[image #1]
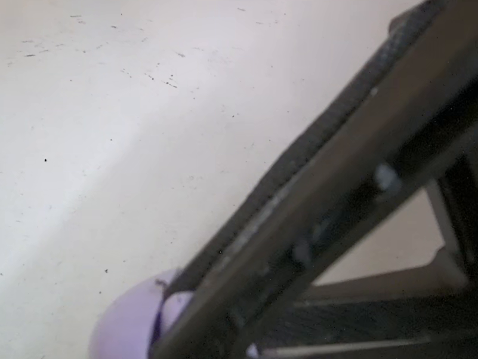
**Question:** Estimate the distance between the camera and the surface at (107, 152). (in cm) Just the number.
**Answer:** 27

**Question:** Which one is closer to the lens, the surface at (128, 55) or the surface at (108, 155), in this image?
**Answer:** surface at (108, 155)

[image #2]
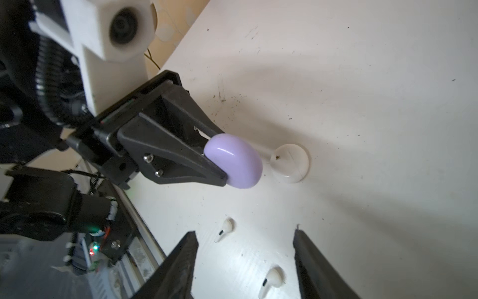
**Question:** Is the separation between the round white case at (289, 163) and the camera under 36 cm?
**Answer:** yep

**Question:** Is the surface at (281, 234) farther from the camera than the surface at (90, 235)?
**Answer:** nope

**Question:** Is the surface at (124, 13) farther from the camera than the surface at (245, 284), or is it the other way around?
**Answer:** surface at (245, 284)

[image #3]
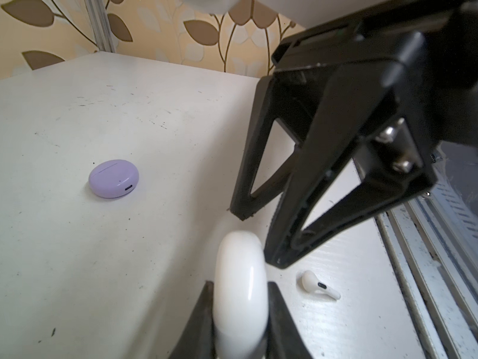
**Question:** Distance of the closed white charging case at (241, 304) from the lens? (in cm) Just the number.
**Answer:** 7

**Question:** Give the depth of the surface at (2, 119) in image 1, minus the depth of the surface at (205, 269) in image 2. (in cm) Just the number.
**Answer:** 9

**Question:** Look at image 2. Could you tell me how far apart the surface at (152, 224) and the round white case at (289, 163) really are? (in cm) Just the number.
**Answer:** 25

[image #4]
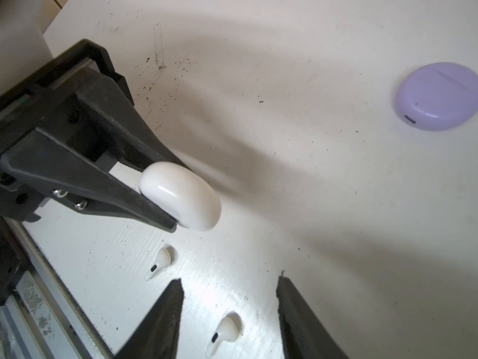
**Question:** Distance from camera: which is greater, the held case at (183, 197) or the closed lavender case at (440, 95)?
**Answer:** closed lavender case

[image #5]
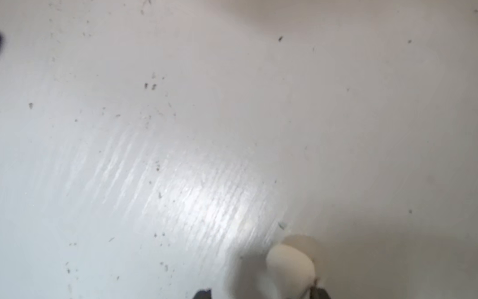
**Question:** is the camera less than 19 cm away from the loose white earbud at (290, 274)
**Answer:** yep

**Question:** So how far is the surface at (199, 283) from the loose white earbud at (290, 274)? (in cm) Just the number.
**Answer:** 3

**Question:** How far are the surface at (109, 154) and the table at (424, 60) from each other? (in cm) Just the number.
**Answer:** 12

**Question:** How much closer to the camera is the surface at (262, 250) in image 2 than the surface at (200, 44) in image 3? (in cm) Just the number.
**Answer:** 42

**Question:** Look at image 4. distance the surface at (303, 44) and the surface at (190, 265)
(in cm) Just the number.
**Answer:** 24

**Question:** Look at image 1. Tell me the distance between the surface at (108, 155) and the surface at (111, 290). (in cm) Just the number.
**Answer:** 10

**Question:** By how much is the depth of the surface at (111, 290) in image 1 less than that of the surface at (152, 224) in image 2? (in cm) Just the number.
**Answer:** 10

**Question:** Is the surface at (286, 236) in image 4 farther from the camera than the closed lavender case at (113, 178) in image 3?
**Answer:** nope

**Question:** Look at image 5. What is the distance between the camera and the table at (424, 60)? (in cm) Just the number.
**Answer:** 9

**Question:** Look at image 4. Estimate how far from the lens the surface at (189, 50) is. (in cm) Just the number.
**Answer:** 26

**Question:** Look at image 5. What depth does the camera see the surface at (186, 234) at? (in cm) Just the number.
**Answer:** 11

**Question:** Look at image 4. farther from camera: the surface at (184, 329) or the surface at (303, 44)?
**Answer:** surface at (303, 44)

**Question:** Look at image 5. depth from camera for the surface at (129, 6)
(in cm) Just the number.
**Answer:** 12

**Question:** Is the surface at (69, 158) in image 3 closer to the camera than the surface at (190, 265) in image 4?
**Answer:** nope

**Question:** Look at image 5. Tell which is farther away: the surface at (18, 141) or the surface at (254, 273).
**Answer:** surface at (18, 141)

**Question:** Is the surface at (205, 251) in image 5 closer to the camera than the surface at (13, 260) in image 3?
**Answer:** yep

